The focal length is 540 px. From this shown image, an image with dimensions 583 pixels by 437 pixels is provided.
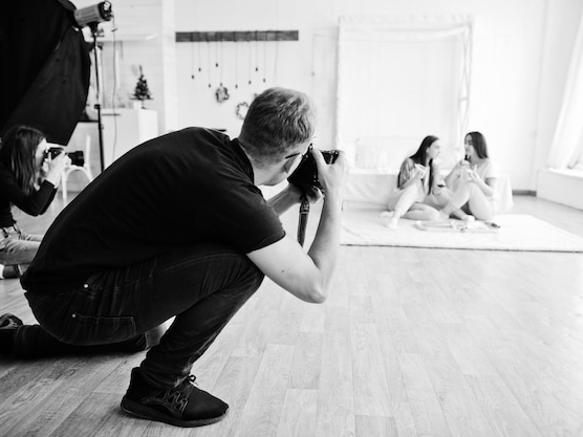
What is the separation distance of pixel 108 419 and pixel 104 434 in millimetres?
72

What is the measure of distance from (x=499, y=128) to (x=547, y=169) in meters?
0.76

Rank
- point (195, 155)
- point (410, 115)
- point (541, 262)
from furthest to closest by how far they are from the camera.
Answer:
point (410, 115) > point (541, 262) > point (195, 155)

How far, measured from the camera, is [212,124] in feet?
22.7

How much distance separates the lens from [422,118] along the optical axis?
21.7 ft

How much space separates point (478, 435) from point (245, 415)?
1.93ft

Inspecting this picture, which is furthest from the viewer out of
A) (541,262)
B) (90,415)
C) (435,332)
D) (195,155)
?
(541,262)

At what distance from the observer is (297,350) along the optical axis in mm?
1859

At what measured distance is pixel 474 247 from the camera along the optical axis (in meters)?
3.51

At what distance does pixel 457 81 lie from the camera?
21.2 ft

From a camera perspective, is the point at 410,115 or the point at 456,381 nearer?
the point at 456,381

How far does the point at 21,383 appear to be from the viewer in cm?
159

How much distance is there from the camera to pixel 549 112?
6478mm

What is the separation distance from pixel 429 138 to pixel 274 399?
322 cm

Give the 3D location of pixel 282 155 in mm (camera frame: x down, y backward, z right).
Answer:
(-148, -1282, -21)

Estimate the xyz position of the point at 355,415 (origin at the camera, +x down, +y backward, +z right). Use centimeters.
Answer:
(52, -142, 17)

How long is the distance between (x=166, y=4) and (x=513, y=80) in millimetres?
4242

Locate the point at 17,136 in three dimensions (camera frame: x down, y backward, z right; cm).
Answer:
(-36, -238, -119)

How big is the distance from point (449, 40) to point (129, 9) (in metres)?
3.78

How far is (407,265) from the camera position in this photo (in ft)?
10.1

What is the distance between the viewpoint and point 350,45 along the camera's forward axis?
6.57m

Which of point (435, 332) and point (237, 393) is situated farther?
point (435, 332)
